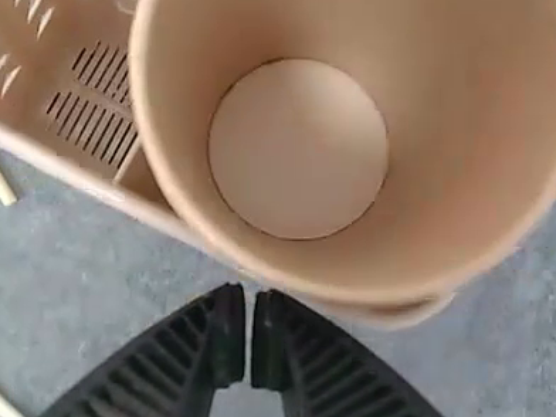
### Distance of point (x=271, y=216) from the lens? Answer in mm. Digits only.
178

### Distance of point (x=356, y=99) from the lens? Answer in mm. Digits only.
181

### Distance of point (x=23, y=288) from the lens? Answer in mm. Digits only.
274

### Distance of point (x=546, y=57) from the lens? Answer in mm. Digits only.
114

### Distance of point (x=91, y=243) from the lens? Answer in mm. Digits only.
279

